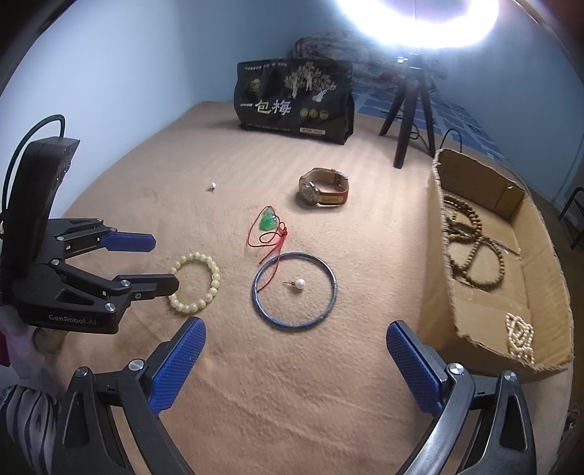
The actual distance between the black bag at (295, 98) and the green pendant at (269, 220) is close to 26 cm.
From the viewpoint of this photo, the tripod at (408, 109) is 27 cm away.
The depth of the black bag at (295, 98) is 33 cm.
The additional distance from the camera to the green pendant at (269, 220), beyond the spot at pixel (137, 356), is 9 cm.
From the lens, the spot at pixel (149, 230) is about 24 cm away.
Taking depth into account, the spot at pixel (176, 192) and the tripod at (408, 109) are 38 cm apart.
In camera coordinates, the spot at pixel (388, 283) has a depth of 19 cm.
